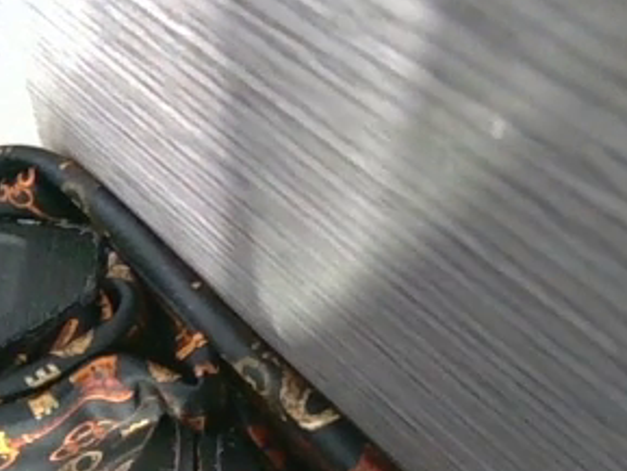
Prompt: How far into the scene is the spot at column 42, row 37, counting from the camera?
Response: The camera is 4.1 in from the spot at column 42, row 37.

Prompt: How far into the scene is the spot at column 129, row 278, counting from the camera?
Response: The camera is 4.9 in from the spot at column 129, row 278.

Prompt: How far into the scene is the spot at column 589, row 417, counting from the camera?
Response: The camera is 2.6 in from the spot at column 589, row 417.

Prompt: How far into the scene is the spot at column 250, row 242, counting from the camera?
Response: The camera is 3.7 in from the spot at column 250, row 242.

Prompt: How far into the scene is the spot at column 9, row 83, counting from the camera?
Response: The camera is 5.0 in from the spot at column 9, row 83.

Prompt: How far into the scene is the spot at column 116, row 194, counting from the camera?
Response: The camera is 4.8 in from the spot at column 116, row 194.

